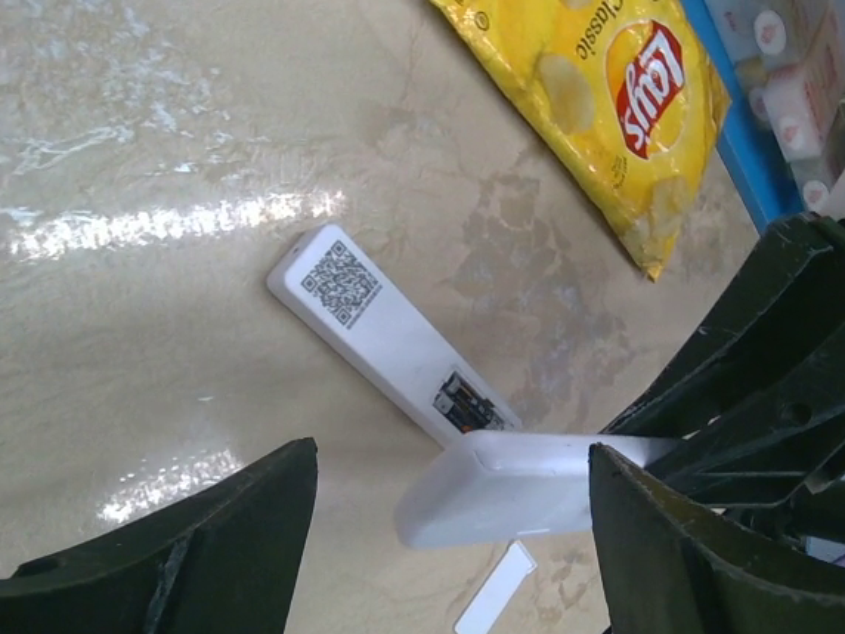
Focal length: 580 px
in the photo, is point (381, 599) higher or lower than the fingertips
Point (381, 599) is lower in the photo.

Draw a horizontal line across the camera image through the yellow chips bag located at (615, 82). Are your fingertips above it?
No.

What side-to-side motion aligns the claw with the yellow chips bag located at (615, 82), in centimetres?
For the yellow chips bag located at (615, 82): 9.3 centimetres to the right.

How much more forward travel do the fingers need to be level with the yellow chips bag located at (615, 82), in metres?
Around 0.284 metres to go.

